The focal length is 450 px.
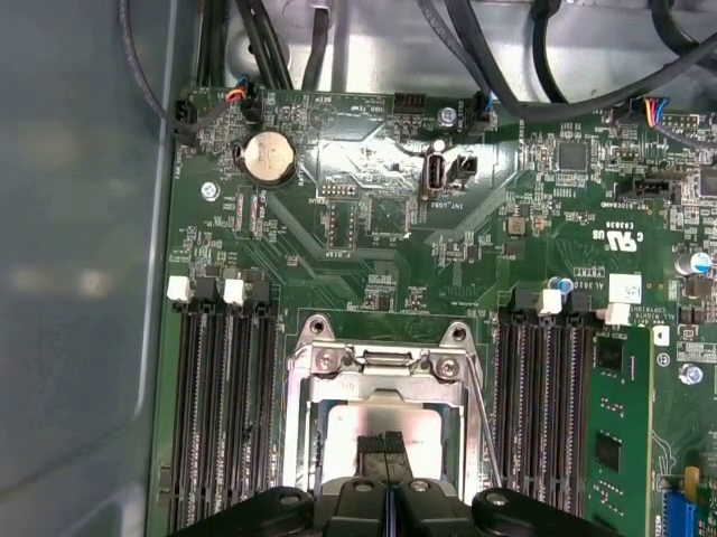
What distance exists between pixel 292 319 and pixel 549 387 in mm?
103

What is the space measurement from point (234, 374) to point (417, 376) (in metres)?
0.070

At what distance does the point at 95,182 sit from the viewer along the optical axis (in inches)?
5.30

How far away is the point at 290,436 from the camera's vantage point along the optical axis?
6.76 inches

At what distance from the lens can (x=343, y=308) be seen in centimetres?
17.6

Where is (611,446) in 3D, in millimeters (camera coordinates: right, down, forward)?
(89, 61, 154)

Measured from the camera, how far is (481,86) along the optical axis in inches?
5.88

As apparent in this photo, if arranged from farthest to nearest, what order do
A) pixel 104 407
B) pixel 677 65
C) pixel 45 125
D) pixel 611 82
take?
pixel 611 82 → pixel 677 65 → pixel 104 407 → pixel 45 125

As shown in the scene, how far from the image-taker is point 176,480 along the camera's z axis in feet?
0.560

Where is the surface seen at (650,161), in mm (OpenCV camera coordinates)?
(120, -46, 180)

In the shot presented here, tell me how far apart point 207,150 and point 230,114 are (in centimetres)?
1.7

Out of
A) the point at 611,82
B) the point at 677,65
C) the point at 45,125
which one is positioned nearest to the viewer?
the point at 45,125

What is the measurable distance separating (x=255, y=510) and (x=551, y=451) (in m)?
0.122

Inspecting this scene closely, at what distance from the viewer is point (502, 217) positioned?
0.179 meters

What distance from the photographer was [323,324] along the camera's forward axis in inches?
6.96

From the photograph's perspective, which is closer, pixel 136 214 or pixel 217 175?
pixel 136 214

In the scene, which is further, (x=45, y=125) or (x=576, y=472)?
(x=576, y=472)

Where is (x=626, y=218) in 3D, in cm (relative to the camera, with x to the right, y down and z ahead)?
(10.9, -2.2, 17.8)

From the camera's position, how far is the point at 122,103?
147 millimetres

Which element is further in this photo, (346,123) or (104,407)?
(346,123)

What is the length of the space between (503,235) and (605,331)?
0.169 feet

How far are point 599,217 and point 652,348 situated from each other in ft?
0.194

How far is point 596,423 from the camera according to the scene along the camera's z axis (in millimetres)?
162
